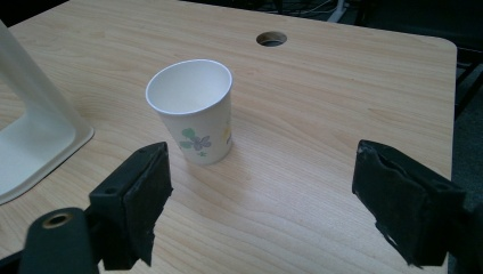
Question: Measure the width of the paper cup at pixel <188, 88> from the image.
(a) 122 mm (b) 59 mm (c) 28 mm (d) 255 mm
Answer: (b)

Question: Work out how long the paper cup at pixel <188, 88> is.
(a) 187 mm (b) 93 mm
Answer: (b)

